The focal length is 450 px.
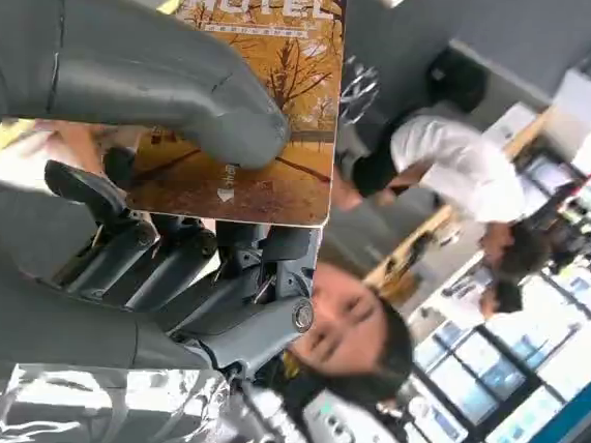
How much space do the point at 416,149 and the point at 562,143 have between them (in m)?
1.209

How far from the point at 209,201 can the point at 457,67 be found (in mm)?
3120

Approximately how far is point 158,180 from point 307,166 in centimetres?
4.2

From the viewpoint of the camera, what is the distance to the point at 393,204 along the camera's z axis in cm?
269.3

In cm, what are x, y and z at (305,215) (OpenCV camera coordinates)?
(0.3, -0.2, 12.0)

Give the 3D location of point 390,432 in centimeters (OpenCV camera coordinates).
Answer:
(36.9, 82.3, 176.6)

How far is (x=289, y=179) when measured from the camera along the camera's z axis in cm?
12.1

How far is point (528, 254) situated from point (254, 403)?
1.365m

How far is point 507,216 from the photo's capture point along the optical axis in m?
1.951

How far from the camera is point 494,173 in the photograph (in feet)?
6.348

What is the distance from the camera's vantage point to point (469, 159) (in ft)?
6.435

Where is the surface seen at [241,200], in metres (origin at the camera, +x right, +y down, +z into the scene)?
(-0.015, -0.006, 0.120)

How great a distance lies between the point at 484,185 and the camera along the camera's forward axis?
1928mm

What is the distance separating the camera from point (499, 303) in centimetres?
294.8

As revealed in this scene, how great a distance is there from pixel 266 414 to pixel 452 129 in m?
1.490

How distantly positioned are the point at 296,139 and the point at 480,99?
10.144ft

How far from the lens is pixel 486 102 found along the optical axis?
112.85 inches

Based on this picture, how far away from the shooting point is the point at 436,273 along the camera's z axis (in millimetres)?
2895
